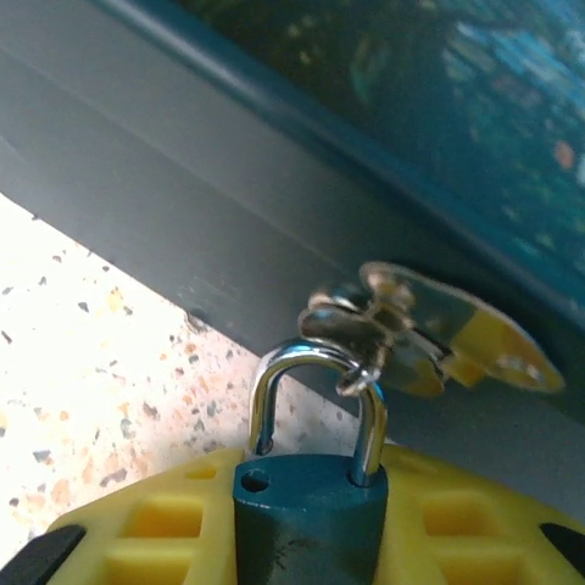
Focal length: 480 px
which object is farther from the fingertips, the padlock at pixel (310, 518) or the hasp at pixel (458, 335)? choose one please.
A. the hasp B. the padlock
A
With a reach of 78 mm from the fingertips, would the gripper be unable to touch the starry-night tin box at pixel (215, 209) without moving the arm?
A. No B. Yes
A
